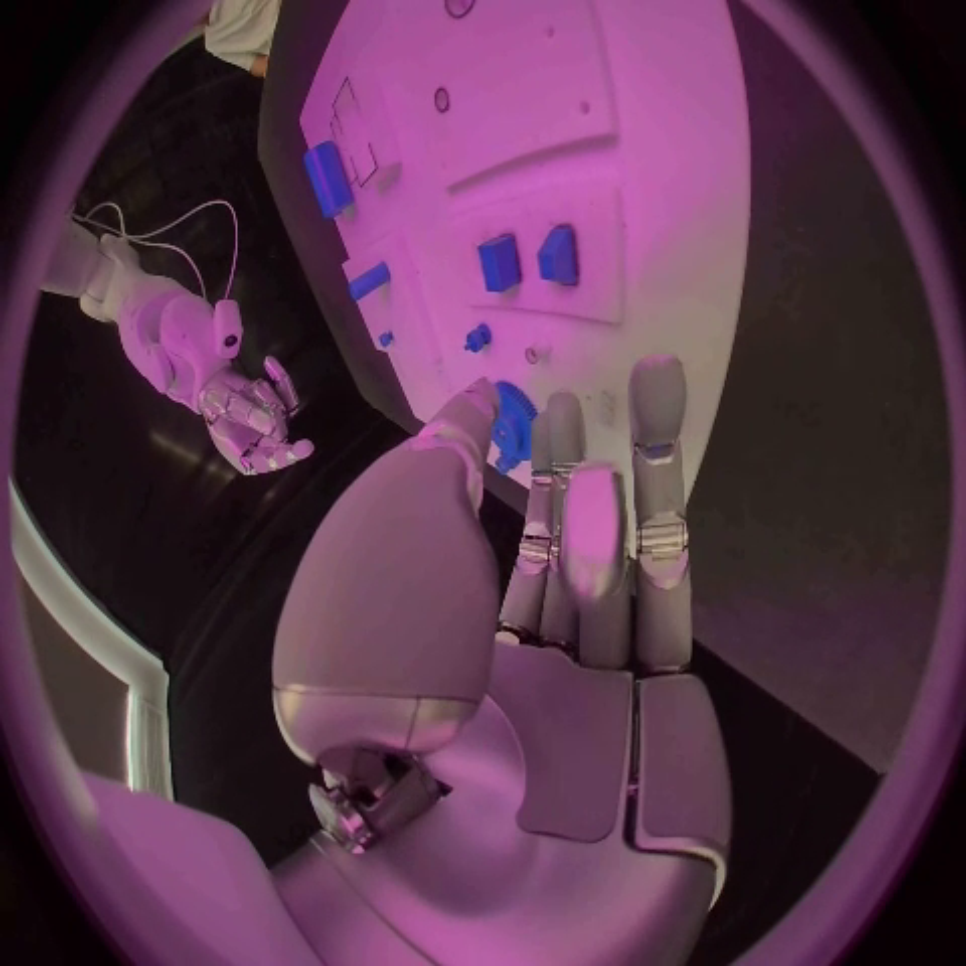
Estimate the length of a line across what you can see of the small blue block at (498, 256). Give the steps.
True size ≈ 2.3 cm
Edge pixels: (495, 238), (505, 289)
Apparent size = sqrt((505 - 495)^2 + (289 - 238)^2) = 52 px
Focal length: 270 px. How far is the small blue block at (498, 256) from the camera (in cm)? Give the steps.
Depth = focal length * true size / apparent size = 270 * 2.3 / 52 = 11.9 cm
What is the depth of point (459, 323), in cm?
21.1
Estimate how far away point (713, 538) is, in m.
0.14
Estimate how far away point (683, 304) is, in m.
0.09
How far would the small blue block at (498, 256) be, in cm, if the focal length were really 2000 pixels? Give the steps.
Depth = focal length * true size / apparent size = 2000 * 2.3 / 52 = 88.5 cm
